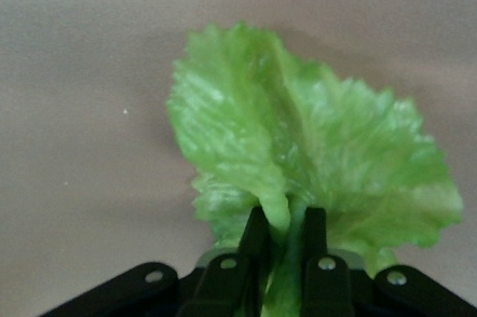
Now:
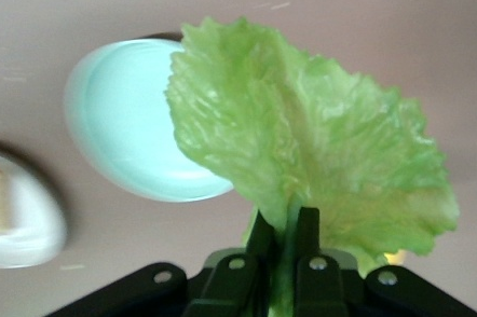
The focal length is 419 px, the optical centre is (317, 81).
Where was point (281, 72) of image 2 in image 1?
moved
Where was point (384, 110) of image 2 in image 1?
moved
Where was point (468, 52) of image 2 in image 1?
[171, 192]
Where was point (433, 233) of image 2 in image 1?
moved
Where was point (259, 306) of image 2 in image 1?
on the gripper
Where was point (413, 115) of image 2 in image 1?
moved
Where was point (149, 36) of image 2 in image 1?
out of view
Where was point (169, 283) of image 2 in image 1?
on the gripper
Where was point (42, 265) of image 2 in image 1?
out of view
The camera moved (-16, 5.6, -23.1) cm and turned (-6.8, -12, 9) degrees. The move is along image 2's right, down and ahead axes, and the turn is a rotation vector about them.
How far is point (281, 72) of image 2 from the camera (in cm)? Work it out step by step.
Same point in image 1: it moved, so can't triangulate
Depth ≈ 16.0 cm
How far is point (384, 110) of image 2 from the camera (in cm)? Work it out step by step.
Same point in image 1: it moved, so can't triangulate
Depth ≈ 16.4 cm
